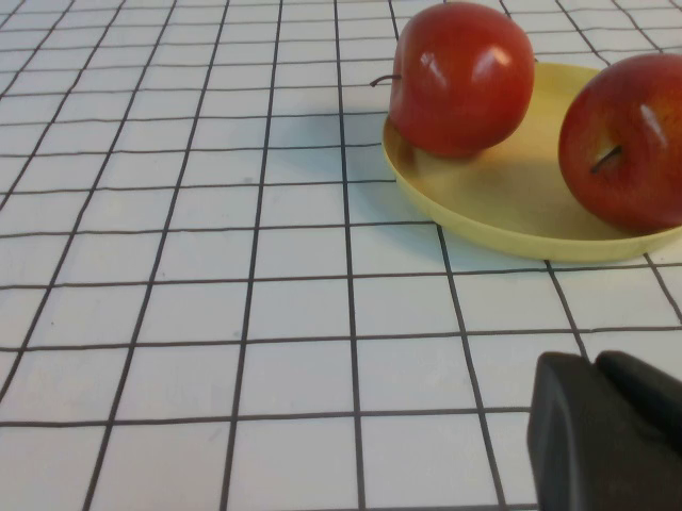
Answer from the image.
The range from the camera to the spot at pixel (368, 102) is 44.0 centimeters.
Along the camera's viewing axis, the spot at pixel (452, 252) is 32.4 centimeters out.
Of the spot at pixel (516, 456) and the spot at pixel (655, 248), the camera is closer to the spot at pixel (516, 456).
Along the camera's viewing axis, the spot at pixel (324, 178) is 37.5 centimeters out.
The spot at pixel (524, 86) lies at roughly 34.0 centimeters from the camera.
The spot at pixel (140, 428) has a depth from the camera of 25.1 centimeters.
The real-world distance between the spot at pixel (368, 102) and the spot at pixel (655, 248) is approximately 21.2 centimeters.
